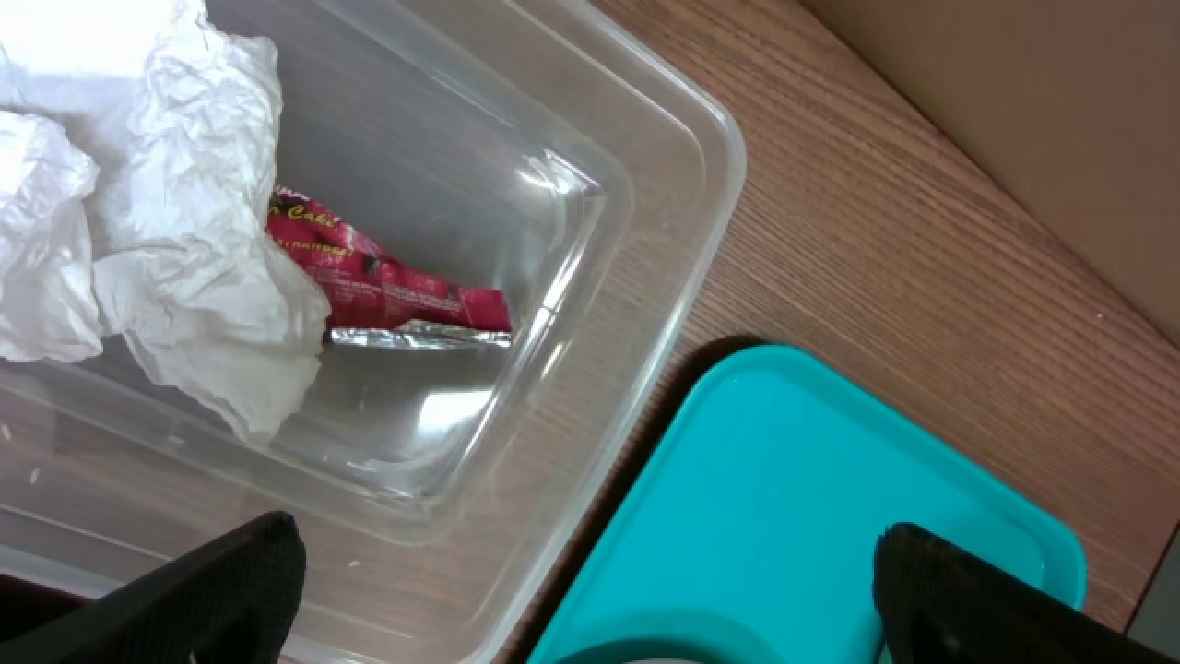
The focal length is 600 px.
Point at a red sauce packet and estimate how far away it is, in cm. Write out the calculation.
Position in the image: (399, 310)
Opposite edges: (354, 344), (396, 258)
Size in pixels = sqrt((396 - 354)^2 + (344 - 258)^2) = 96 px
Real size ≈ 3.5 cm
Distance = focal length * real size / size in pixels = 600 * 3.5 / 96 = 21.9 cm
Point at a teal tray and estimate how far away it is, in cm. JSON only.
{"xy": [723, 580], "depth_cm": 31.0}
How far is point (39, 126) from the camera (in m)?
0.179
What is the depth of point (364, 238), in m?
0.222
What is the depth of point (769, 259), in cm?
29.7
